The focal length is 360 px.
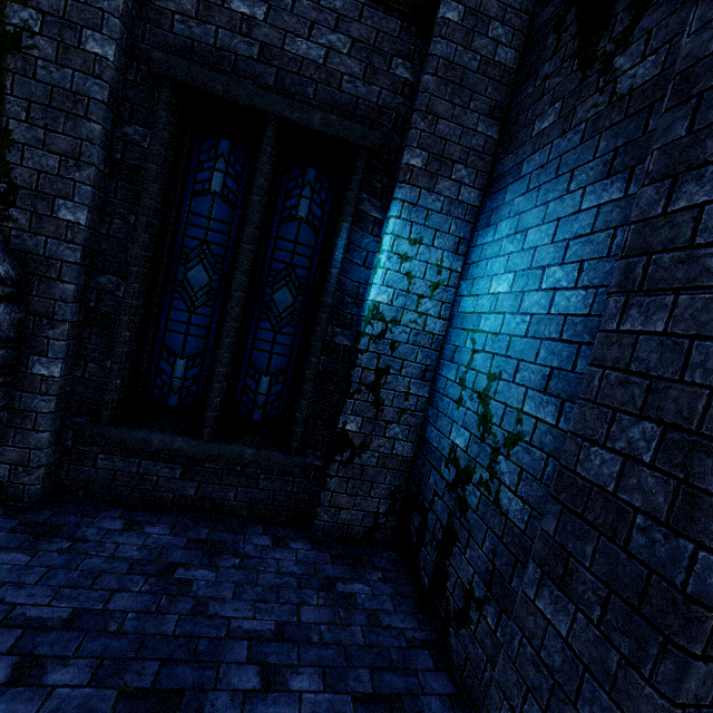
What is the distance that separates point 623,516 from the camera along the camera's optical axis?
5.13 ft

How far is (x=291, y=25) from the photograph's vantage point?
3.69 metres

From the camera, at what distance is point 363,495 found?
13.8 ft

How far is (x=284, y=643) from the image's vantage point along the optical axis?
9.14ft

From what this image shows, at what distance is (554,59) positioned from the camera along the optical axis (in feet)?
11.2

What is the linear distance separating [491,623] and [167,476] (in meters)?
3.50

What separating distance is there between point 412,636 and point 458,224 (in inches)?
161

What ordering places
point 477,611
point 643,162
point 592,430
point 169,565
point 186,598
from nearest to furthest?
1. point 592,430
2. point 643,162
3. point 477,611
4. point 186,598
5. point 169,565

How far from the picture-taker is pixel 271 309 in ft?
14.3

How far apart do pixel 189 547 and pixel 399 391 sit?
269 cm

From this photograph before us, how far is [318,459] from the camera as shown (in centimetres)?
435

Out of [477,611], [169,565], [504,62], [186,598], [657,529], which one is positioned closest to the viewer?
[657,529]

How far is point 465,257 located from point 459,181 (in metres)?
0.83

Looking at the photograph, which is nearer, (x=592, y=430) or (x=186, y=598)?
(x=592, y=430)

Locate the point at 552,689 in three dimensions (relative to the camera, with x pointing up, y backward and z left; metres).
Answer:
(-1.59, -1.71, -0.94)

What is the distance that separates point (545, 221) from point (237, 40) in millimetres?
3530

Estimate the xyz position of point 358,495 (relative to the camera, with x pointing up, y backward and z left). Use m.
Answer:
(-1.63, -4.20, -0.02)

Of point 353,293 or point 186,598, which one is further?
point 353,293

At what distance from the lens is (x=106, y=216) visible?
3613 mm

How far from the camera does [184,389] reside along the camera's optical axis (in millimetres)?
4305

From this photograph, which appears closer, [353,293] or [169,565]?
[169,565]

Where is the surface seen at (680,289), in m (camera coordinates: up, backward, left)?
(0.29, -1.55, -1.41)

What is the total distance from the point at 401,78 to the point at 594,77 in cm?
199
